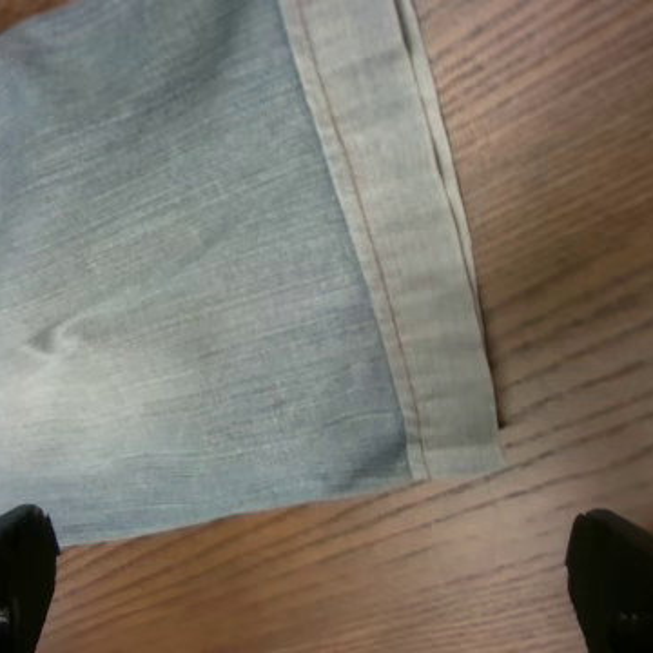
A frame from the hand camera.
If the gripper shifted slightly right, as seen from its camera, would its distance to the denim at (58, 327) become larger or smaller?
larger

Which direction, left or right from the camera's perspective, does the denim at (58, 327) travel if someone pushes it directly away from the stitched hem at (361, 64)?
left

